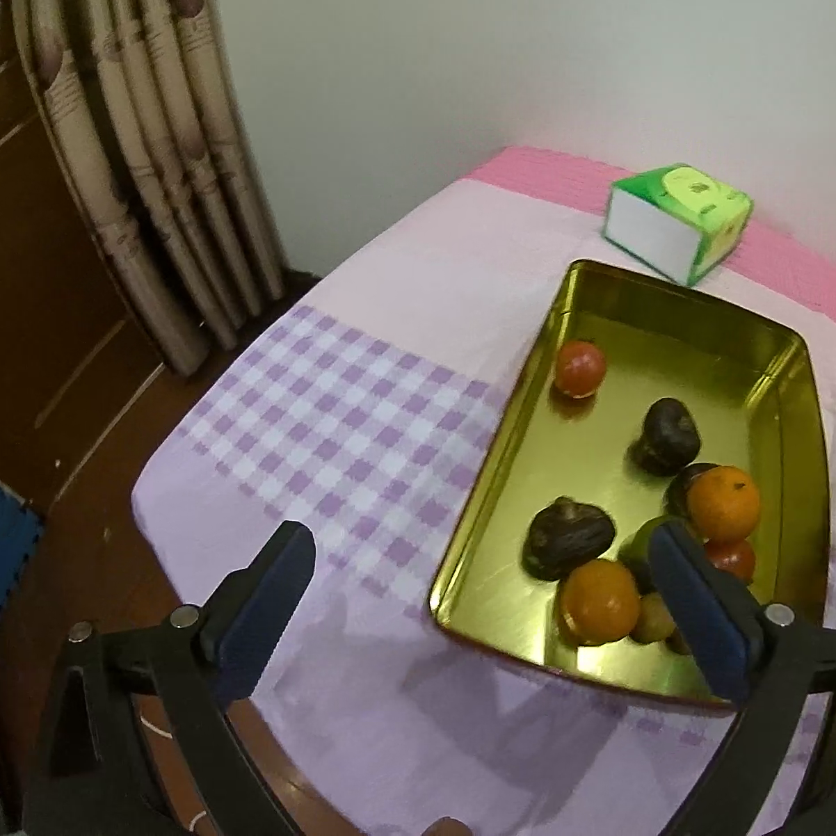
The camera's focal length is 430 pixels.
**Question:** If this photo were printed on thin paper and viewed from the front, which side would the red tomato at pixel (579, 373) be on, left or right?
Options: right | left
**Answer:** right

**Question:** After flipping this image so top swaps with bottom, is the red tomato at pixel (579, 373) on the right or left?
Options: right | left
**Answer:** right

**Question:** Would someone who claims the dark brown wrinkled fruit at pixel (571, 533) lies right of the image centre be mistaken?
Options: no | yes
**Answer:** no

